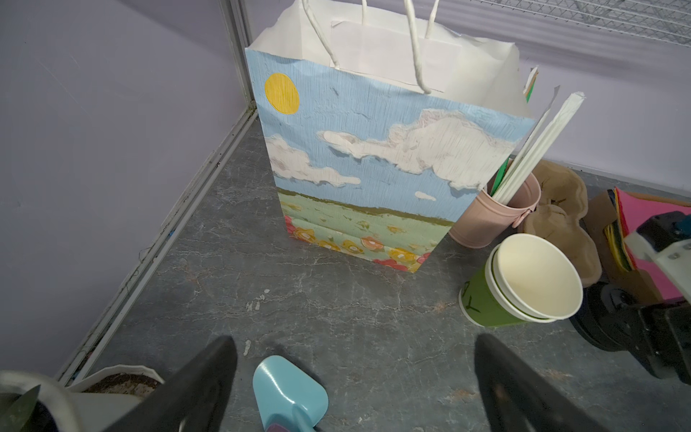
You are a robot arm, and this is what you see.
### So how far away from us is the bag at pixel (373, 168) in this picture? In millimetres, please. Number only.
227

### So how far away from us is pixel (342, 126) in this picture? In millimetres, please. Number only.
202

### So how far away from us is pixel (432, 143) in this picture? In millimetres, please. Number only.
192

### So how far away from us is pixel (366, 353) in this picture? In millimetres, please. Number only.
322

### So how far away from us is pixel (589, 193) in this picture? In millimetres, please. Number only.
512

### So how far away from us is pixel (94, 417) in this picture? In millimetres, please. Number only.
204

